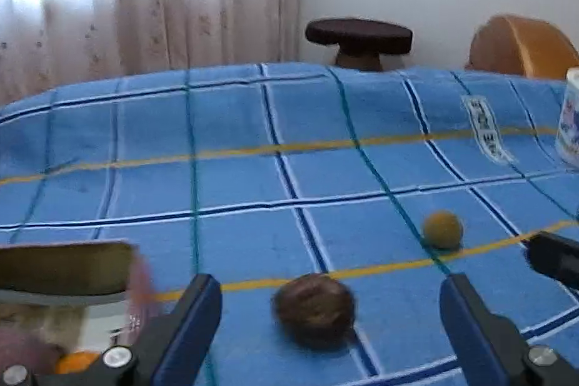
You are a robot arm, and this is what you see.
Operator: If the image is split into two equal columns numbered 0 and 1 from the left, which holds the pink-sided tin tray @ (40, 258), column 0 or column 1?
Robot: column 0
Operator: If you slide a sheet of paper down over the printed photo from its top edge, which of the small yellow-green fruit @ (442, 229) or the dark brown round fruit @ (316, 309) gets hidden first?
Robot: the small yellow-green fruit
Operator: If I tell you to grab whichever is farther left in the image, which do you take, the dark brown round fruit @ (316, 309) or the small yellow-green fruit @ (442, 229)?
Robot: the dark brown round fruit
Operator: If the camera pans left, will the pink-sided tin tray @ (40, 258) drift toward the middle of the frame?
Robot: yes
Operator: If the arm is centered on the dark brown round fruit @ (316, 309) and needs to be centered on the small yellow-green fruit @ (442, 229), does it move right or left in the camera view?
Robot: right
